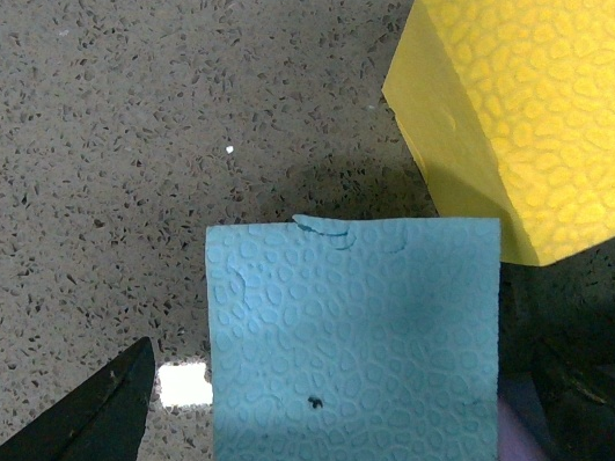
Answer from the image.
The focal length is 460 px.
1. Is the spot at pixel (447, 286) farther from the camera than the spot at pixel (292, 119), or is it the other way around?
The spot at pixel (292, 119).
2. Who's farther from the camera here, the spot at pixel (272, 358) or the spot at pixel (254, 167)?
The spot at pixel (254, 167).
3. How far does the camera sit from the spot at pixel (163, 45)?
152 mm.
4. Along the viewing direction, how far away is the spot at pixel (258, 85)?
150 mm.
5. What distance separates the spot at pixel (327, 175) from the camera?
149 mm.
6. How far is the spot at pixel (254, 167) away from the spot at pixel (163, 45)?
51 mm.
